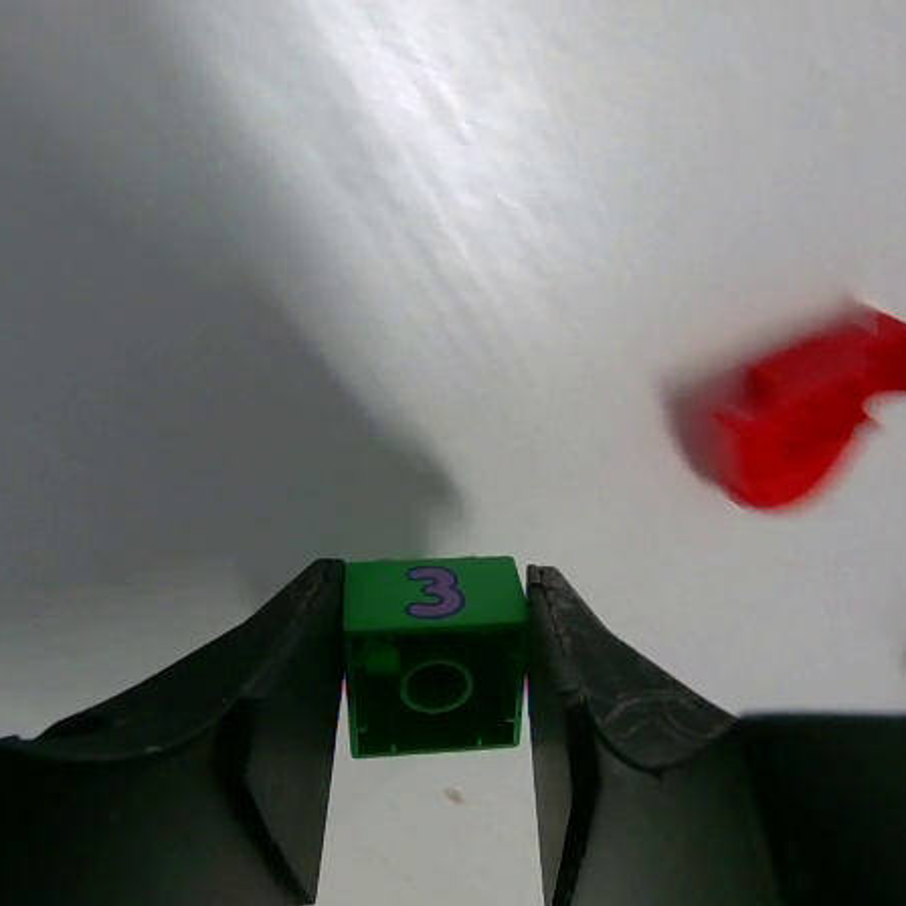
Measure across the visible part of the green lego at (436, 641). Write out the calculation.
Actual size ≈ 3.4 cm
Edges: (433, 559), (440, 751)
Apparent size = √((440 − 433)² + (751 − 559)²) = 192 px
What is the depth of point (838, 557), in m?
0.219
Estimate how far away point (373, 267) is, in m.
0.139
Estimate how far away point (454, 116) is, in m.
0.130
